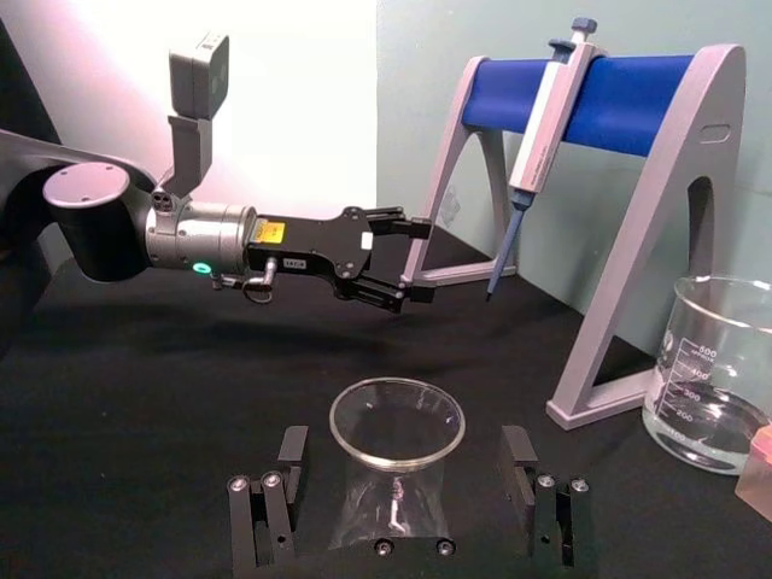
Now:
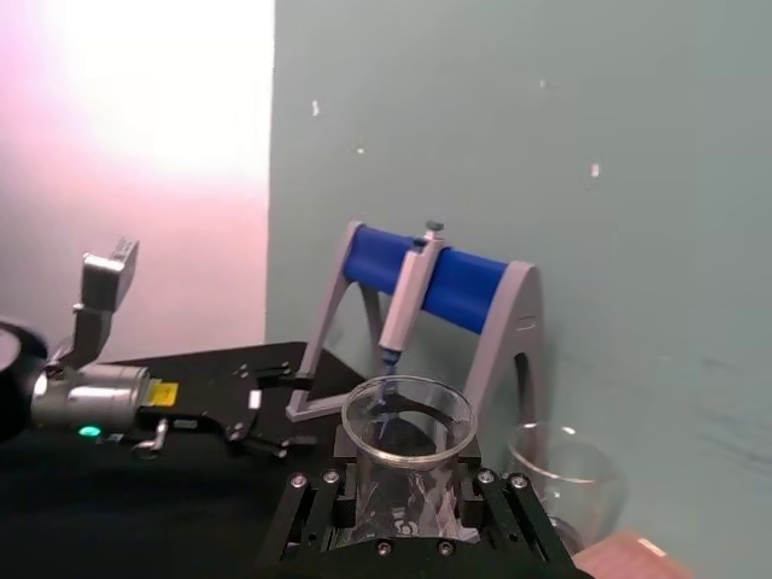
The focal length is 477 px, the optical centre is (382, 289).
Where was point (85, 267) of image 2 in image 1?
[171, 58]
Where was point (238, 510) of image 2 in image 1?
[353, 364]
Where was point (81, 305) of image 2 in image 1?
[174, 114]
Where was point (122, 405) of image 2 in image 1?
[230, 240]
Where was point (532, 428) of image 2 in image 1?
[706, 282]
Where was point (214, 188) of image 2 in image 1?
[318, 61]
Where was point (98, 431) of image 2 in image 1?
[210, 268]
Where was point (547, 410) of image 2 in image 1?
[724, 264]
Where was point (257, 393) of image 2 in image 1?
[369, 235]
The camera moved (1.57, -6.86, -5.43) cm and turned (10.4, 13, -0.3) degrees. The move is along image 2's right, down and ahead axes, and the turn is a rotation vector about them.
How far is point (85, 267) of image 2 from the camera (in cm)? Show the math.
In image 1: (171, 58)
Lens distortion: small
With the camera's turn undone = (171, 58) rotated by (-10.4, -13, 0.3) degrees = (48, 133)
Parallax in y = 133 − 267 = -134 px
Pixels from centre = 133 − 289 = -156 px
Depth = (focal length × move down − pixels from centre × move ahead) ÷ parallax = (477 × (-6.86) − (-156) × (-5.43)) ÷ (-134) = (-3272.22 − 847.08) ÷ (-134) = -4119.3 ÷ (-134) = 30.7 cm
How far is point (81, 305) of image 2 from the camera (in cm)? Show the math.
In image 1: (174, 114)
Lens distortion: small
With the camera's turn undone = (174, 114) rotated by (-10.4, -13, 0.3) degrees = (45, 189)
Parallax in y = 189 − 305 = -116 px
Pixels from centre = 189 − 289 = -100 px
Depth = (focal length × move down − pixels from centre × move ahead) ÷ parallax = (477 × (-6.86) − (-100) × (-5.43)) ÷ (-116) = (-3272.22 − 543) ÷ (-116) = -3815.22 ÷ (-116) = 32.9 cm
